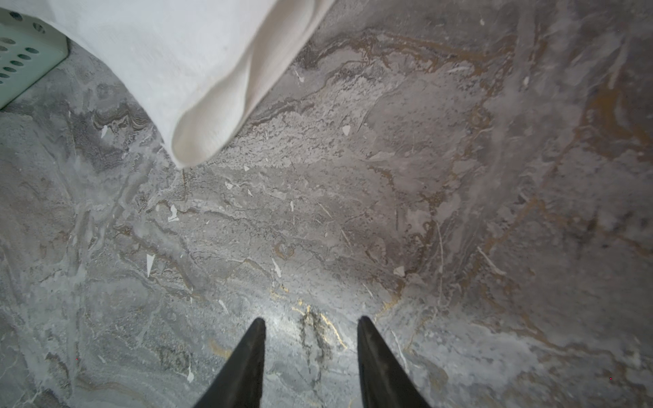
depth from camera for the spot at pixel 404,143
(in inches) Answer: 5.2 inches
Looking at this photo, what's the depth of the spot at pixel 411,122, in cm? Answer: 13.2 centimetres
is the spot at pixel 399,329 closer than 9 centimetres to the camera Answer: nope
